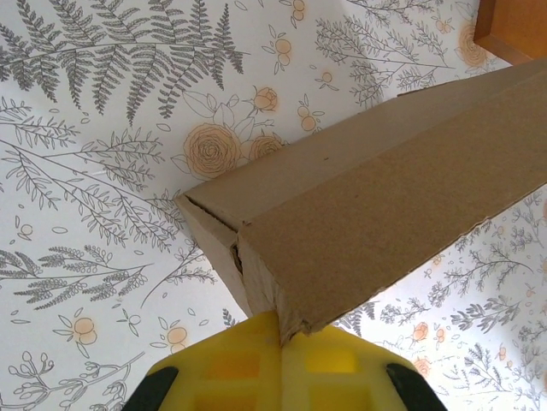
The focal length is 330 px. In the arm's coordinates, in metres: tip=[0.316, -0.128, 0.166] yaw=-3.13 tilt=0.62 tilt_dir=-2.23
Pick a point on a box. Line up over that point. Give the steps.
Box: pixel (385, 197)
Going straight down, the gripper lands at: (193, 261)
Offset right in the picture: about 0.023 m
Offset up in the picture: about 0.036 m
Picture right, in the arm's axes = (cos(yaw), sin(yaw)) = (cos(-3.13), sin(-3.13)) = (-1.000, -0.012)
Picture up, in the arm's axes = (-sin(yaw), cos(yaw)) = (0.012, -1.000)
Move = offset right * picture right + offset up * picture up = 0.023 * (-1.000, -0.012) + 0.036 * (0.012, -1.000) = (-0.023, -0.036) m
Target = tip + move = (0.316, -0.128) + (-0.023, -0.036) = (0.293, -0.164) m
Length of the move = sqrt((-0.023)^2 + (-0.036)^2) = 0.043 m
Lined up before moving (within 0.02 m)? 0.043 >= 0.02, so no
